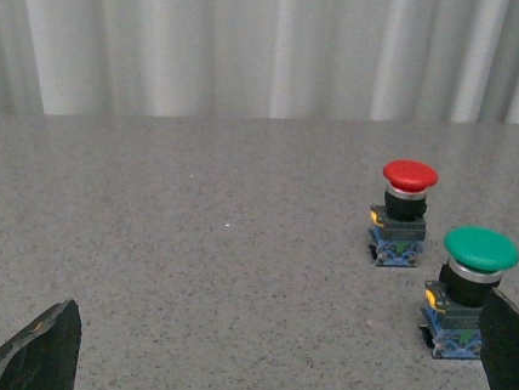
Tell me the width of the red button seen at column 406, row 175 in the real world. Answer: ~37 millimeters
